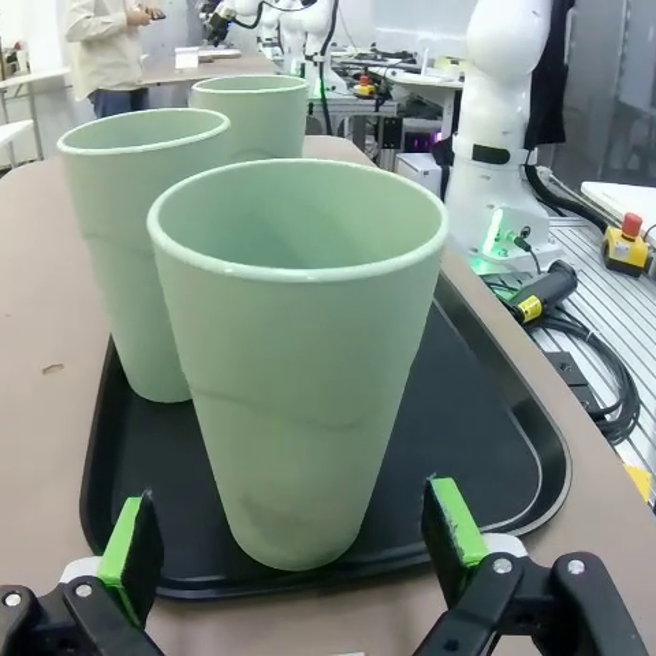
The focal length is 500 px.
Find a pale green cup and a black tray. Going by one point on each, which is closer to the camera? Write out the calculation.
Pale green cup: pixel (299, 283), depth ≈ 10.5 cm
Black tray: pixel (473, 427), depth ≈ 28.0 cm
Compare the depths: 10.5 < 28.0
Closer: pale green cup
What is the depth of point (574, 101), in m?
3.038
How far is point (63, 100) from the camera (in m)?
3.125
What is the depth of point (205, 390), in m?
0.141
